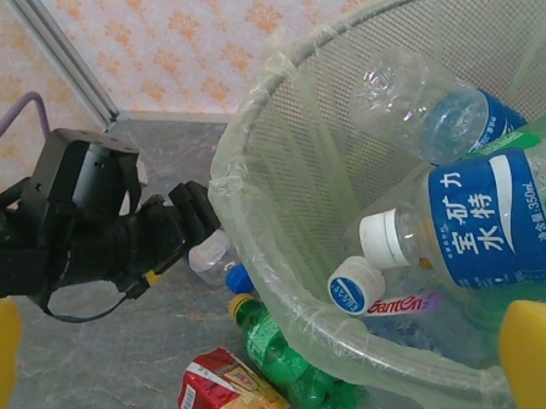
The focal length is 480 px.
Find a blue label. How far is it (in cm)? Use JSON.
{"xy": [495, 239], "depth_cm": 21.0}
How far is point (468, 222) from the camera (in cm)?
21.6
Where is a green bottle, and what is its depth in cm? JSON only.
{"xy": [319, 394], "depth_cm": 37.9}
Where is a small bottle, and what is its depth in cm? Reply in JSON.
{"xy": [411, 104], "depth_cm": 31.3}
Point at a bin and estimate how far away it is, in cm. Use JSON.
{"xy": [536, 37], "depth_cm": 31.2}
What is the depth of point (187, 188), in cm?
48.2
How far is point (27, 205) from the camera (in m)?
0.352
